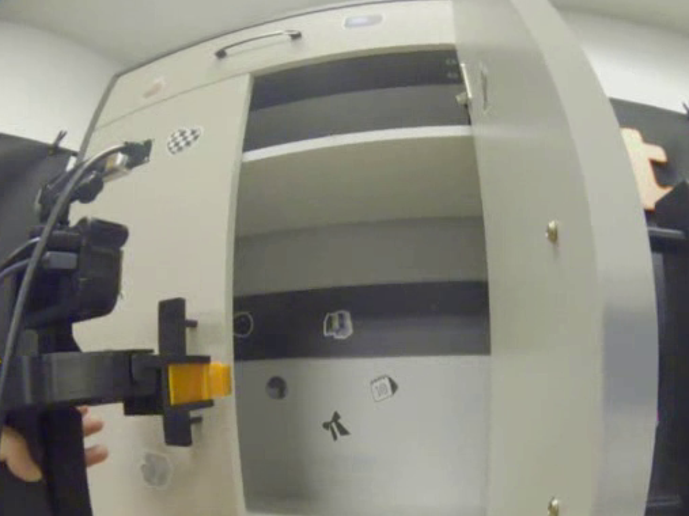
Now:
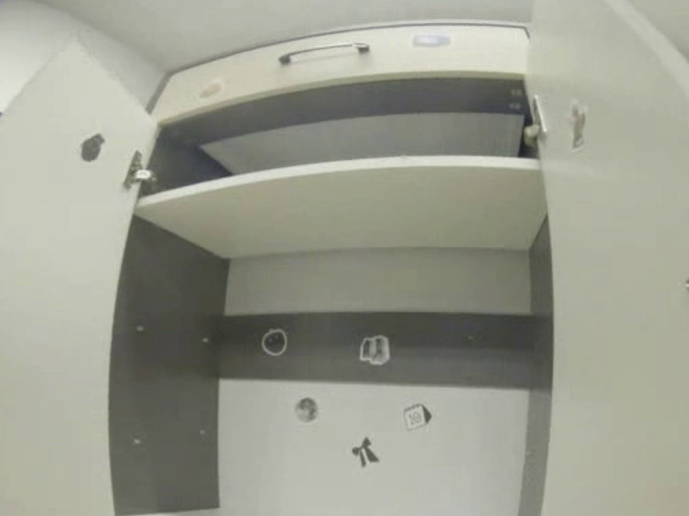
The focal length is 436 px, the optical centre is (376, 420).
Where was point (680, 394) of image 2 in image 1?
[556, 352]
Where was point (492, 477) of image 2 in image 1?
[462, 445]
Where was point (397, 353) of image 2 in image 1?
[361, 326]
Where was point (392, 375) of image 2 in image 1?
[357, 348]
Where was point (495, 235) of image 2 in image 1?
[444, 203]
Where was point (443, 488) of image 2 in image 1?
[414, 458]
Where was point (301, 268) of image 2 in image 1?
[261, 250]
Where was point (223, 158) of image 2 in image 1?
hidden
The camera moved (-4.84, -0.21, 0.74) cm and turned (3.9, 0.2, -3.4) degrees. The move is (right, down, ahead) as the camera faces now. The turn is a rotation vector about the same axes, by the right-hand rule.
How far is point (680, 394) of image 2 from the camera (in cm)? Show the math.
In image 1: (556, 352)
Lens distortion: too large to triangulate
Depth ≈ 12.8 cm
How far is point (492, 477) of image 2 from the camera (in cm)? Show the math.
In image 1: (462, 445)
Lens distortion: too large to triangulate
Depth ≈ 59.8 cm
